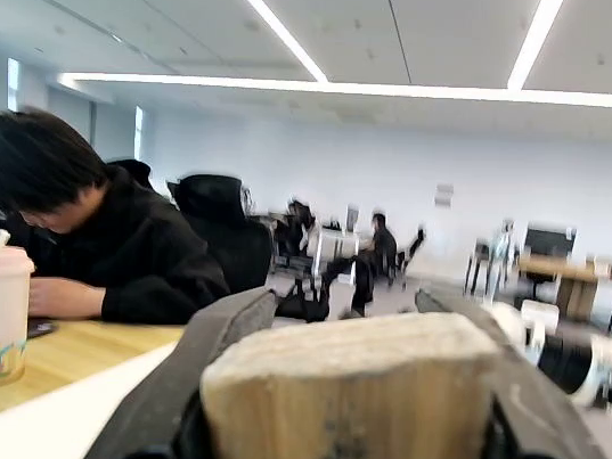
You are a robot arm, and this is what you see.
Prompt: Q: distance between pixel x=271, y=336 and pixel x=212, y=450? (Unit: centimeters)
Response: ~2.2 cm

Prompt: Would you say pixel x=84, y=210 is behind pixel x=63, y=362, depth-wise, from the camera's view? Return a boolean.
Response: true

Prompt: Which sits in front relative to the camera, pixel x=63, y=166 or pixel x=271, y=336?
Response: pixel x=271, y=336

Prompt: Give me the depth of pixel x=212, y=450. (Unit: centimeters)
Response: ~5.8 cm

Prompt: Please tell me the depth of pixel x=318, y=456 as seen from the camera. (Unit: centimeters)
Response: ~5.6 cm

